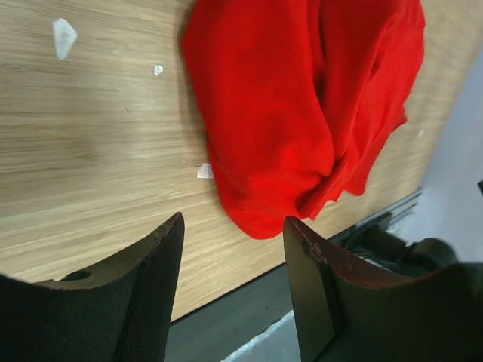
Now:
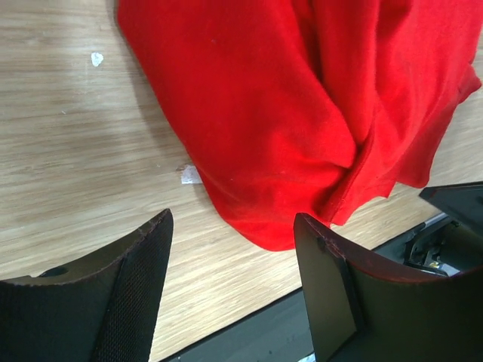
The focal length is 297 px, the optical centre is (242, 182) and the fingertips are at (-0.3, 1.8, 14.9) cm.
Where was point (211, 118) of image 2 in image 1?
[241, 129]
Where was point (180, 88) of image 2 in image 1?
[223, 103]
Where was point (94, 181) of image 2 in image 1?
[135, 170]
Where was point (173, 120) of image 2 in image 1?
[210, 127]
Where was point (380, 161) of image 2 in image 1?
[345, 173]
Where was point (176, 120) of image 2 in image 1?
[213, 127]
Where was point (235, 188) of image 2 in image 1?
[247, 185]
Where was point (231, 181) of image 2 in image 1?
[248, 179]
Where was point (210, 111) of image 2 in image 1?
[241, 124]
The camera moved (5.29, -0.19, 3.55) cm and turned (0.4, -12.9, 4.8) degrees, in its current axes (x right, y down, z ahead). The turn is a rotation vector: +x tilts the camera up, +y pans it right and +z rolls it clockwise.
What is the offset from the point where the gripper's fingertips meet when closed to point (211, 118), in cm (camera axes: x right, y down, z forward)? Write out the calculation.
Match in image 1: (241, 129)
Lens distortion: small
With the camera's turn undone = (241, 129) rotated by (-0.4, 12.9, -4.8) degrees = (304, 127)
Disparity in x = 304 - 211 = 93 px
Pixels from centre = 304 - 242 = 62 px
Depth = (focal length * move right - pixels from centre * move ahead) / disparity = (297 * 5.29 - 62 * 3.55) / 93 = (1571.13 - 220.1) / 93 = 1351.03 / 93 = 14.5 cm
Right of the camera = (x - centre x) * depth / focal length = (211 - 242) * 14.5 / 297 = -1.5 cm
Down from the camera = (y - centre y) * depth / focal length = (118 - 182) * 14.5 / 297 = -3.1 cm
From the fingertips = (right, down, depth) - fingertips = (-1.5, -3.1, 14.5) - (-0.3, 1.8, 14.9) = (-1.2, -4.9, -0.4) cm
Would closing now pinch that exact spot? no
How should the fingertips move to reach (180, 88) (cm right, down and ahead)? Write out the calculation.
Match in image 1: (223, 103)
Lens distortion: small
With the camera's turn undone = (223, 103) rotated by (-0.4, 12.9, -4.8) degrees = (284, 104)
Disparity in x = 284 - 180 = 104 px
Pixels from centre = 284 - 242 = 42 px
Depth = (focal length * move right - pixels from centre * move ahead) / disparity = (297 * 5.29 - 42 * 3.55) / 104 = (1571.13 - 149.1) / 104 = 1422.03 / 104 = 13.7 cm
Right of the camera = (x - centre x) * depth / focal length = (180 - 242) * 13.7 / 297 = -2.9 cm
Down from the camera = (y - centre y) * depth / focal length = (88 - 182) * 13.7 / 297 = -4.3 cm
From the fingertips = (right, down, depth) - fingertips = (-2.9, -4.3, 13.7) - (-0.3, 1.8, 14.9) = (-2.6, -6.1, -1.2) cm
Would closing now pinch that exact spot? no
